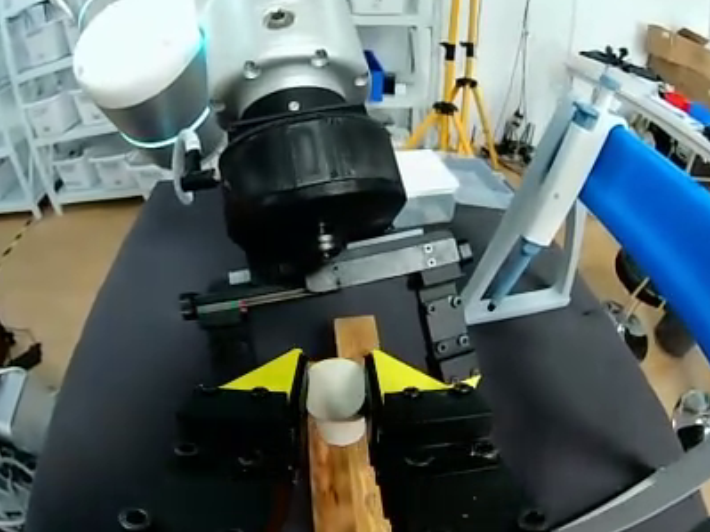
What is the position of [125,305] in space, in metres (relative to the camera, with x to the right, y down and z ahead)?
(-0.306, 0.061, 0.437)

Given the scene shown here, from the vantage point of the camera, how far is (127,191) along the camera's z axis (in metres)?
1.841

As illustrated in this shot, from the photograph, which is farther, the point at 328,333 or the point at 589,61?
the point at 589,61

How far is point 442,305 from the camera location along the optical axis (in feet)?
0.614

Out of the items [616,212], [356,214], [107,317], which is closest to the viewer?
[356,214]

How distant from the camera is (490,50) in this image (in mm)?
2052

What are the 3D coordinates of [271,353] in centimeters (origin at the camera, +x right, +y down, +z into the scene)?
(-9.1, 9.8, 40.1)

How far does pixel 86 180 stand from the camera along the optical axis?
1821 mm

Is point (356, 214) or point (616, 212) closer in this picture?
point (356, 214)

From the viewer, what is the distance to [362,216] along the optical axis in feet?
0.414

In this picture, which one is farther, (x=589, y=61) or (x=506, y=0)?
(x=506, y=0)

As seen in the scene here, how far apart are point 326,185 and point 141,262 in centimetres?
50.2

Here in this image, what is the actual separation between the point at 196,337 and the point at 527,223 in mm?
370

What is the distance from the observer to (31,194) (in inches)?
68.58

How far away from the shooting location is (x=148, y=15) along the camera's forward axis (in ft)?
0.595

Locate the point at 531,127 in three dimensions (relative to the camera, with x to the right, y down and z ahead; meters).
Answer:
(1.319, -0.985, 2.423)

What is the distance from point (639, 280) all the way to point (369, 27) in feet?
6.341

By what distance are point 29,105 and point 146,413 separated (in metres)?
2.165

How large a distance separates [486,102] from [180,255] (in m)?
2.415

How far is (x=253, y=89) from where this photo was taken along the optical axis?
0.162m

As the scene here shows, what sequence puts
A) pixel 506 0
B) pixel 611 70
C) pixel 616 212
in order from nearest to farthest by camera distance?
pixel 616 212 < pixel 611 70 < pixel 506 0

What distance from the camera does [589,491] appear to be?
10.24 inches

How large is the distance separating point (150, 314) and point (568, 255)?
51.4 cm
